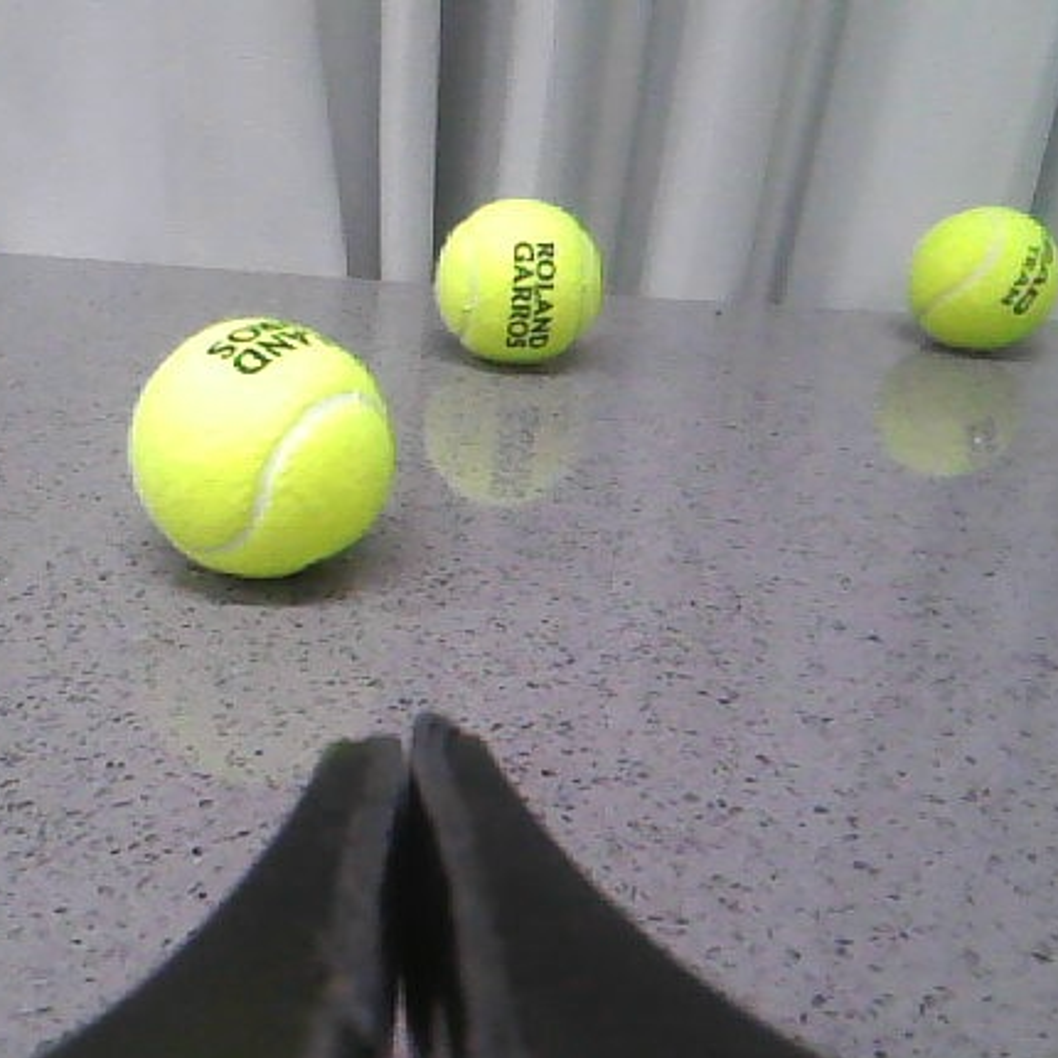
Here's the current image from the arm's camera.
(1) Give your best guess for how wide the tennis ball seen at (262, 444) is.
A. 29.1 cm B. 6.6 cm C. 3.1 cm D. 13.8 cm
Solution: B. 6.6 cm
